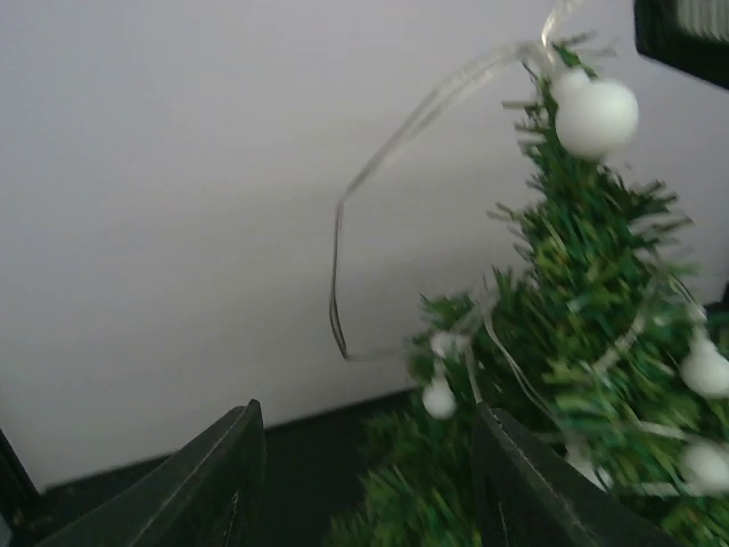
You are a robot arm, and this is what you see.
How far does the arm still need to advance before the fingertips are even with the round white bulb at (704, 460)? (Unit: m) Approximately 0.038m.
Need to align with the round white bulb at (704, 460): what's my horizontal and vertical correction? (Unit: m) 0.114m right and 0.050m down in the gripper's frame.
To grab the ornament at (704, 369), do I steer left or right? The answer is right.
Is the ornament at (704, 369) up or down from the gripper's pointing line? It's down.
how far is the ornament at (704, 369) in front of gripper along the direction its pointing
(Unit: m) 0.054m from the fingertips.
